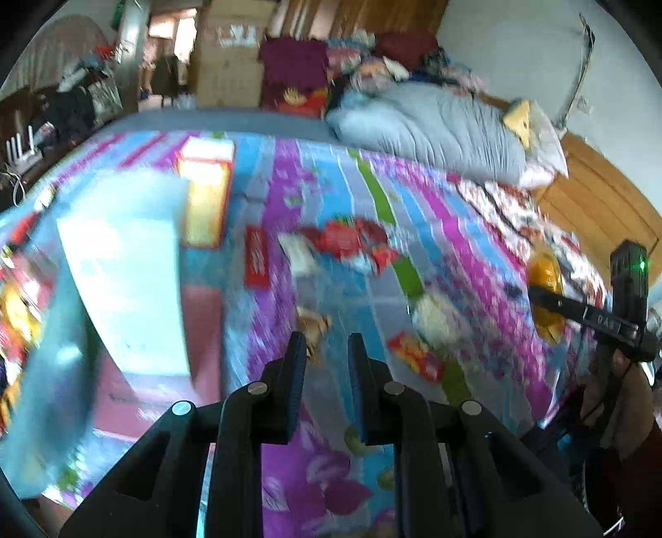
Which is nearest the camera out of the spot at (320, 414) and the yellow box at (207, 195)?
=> Out of the spot at (320, 414) and the yellow box at (207, 195), closest to the camera is the spot at (320, 414).
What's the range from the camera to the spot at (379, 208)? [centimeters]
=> The range from the camera to the spot at (379, 208) is 57.6 cm.
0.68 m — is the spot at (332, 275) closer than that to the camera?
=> yep
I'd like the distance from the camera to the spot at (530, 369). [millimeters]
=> The depth of the spot at (530, 369) is 319 mm.
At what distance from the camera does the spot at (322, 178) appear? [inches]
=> In camera coordinates, the spot at (322, 178) has a depth of 23.9 in.
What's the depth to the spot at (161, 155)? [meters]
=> Along the camera's viewing axis, the spot at (161, 155) is 0.508 m out.
